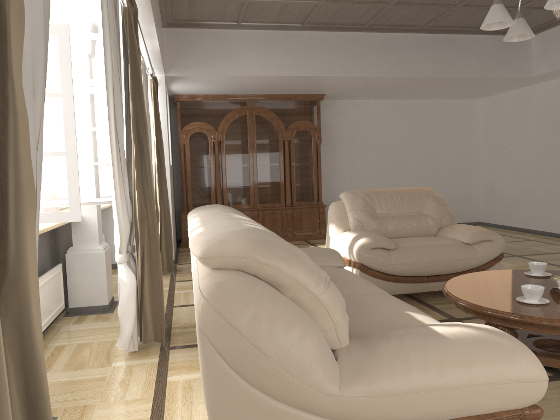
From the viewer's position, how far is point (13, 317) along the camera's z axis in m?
0.85

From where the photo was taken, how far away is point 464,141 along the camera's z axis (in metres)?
8.82

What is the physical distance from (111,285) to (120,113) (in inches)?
77.6

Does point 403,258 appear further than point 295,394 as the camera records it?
Yes

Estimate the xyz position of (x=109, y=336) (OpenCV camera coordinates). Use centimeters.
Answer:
(-117, 87, 332)

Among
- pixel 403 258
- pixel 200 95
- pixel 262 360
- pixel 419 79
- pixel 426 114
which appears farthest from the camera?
pixel 426 114

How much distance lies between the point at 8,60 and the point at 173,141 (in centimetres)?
714

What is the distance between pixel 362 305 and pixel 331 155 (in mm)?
6389

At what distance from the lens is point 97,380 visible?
2.60m

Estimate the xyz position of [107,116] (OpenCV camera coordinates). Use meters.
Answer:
(-0.93, -0.50, 2.60)

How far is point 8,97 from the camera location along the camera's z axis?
33.1 inches

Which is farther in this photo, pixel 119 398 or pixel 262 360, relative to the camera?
pixel 119 398

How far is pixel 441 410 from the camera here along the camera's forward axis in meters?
1.37

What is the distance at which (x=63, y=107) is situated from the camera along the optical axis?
2.26m

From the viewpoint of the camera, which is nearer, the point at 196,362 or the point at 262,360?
the point at 262,360

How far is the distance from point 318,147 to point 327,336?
6406 mm

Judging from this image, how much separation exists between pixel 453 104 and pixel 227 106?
4.16 metres

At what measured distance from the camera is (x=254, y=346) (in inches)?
50.5

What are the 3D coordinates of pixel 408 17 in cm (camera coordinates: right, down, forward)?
(155, -232, 585)

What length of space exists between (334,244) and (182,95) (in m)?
4.03

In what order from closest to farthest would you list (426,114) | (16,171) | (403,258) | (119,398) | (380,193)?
(16,171)
(119,398)
(403,258)
(380,193)
(426,114)

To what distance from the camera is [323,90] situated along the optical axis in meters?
7.30

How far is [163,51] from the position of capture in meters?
5.79
